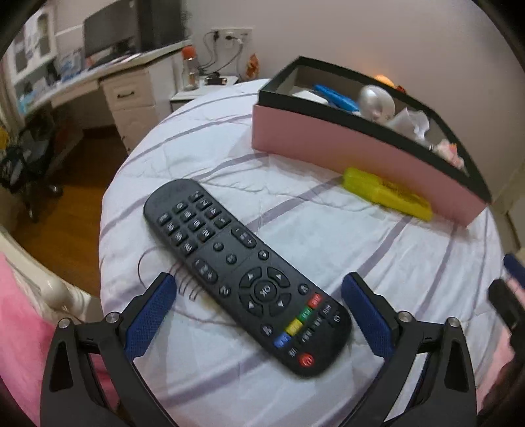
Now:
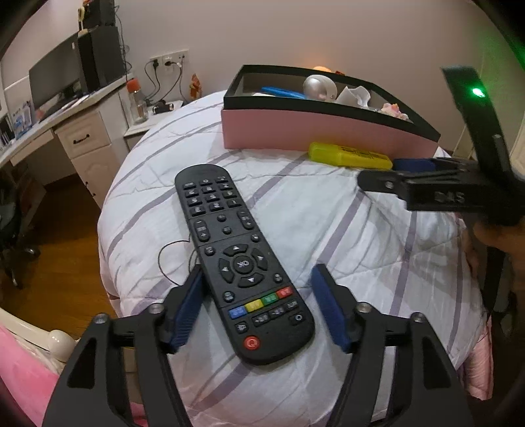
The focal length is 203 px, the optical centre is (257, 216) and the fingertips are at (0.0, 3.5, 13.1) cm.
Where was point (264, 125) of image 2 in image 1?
[300, 133]
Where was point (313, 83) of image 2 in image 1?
[369, 95]
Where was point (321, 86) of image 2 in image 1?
[377, 101]
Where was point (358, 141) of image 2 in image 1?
[402, 177]
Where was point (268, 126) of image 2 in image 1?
[305, 135]
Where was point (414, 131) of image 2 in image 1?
[465, 183]
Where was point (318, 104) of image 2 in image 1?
[367, 124]
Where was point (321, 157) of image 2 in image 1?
[355, 187]
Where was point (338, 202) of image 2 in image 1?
[357, 250]
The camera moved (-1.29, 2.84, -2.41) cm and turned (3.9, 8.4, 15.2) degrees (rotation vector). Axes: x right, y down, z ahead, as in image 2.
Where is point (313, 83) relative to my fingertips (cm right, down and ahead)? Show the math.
Match in image 1: (369, 95)
Lens distortion: too large to triangulate
Estimated depth: about 20.6 cm
Right of the camera: about 6.9 cm
Down from the camera: about -16.5 cm
Offset = (right, down, depth) - fingertips = (6.9, -16.5, 20.6) - (0.0, 3.5, 13.1) = (6.9, -20.0, 7.5) cm
Between the fingers? no
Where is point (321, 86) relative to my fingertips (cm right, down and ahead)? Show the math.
Match in image 1: (377, 101)
Lens distortion: too large to triangulate
Estimated depth: about 20.4 cm
Right of the camera: about 7.9 cm
Down from the camera: about -15.9 cm
Offset = (right, down, depth) - fingertips = (7.9, -15.9, 20.4) - (0.0, 3.5, 13.1) = (7.9, -19.4, 7.3) cm
Between the fingers? no
